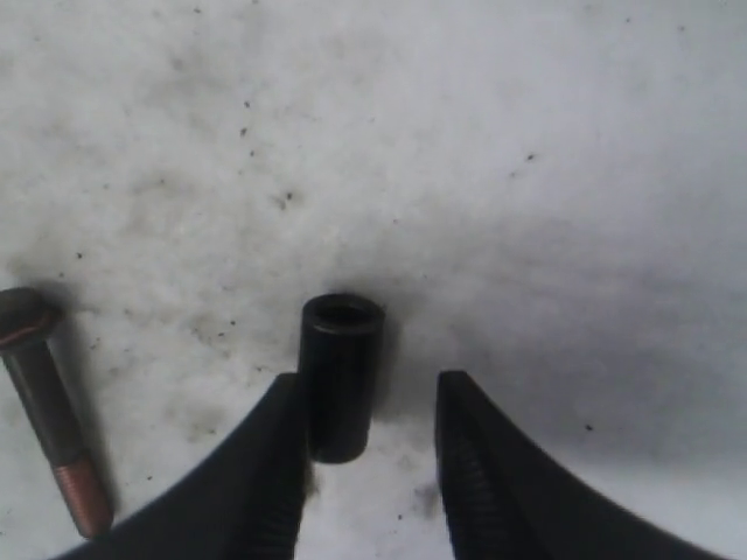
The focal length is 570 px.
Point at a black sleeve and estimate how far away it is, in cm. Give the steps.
Location: (342, 379)
Edge pixels: (332, 464), (345, 293)
Size in the image = sqrt((345 - 332)^2 + (464 - 293)^2) = 171 px
True size ≈ 3.8 cm
Depth = focal length * true size / size in the image = 570 * 3.8 / 171 = 12.7 cm
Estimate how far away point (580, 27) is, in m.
0.102
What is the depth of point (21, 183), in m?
0.133
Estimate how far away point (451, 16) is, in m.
0.105
